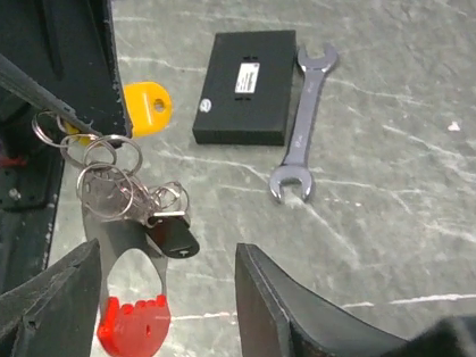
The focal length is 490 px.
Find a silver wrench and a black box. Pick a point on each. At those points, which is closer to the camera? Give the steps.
Silver wrench: at (290, 173), depth: about 51.0 cm
Black box: at (247, 88), depth: about 56.3 cm
Comparison: 51.0 < 56.3
Closer to the camera: silver wrench
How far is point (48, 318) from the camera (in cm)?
9.5
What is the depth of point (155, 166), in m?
0.563
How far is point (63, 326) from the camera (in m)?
0.105
